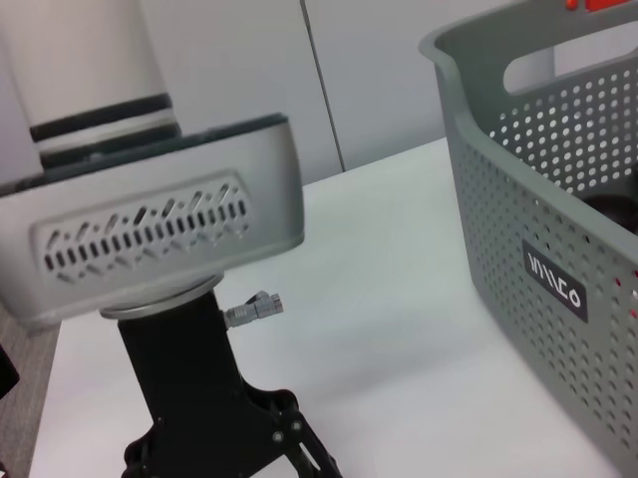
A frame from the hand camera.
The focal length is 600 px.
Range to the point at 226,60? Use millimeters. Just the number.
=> 628
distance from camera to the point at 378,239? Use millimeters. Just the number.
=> 551
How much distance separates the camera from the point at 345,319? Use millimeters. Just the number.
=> 469
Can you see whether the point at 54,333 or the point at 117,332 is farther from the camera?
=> point at 54,333
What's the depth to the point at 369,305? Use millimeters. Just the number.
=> 476
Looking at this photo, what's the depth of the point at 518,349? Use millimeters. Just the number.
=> 386
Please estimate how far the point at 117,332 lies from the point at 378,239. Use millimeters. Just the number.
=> 246
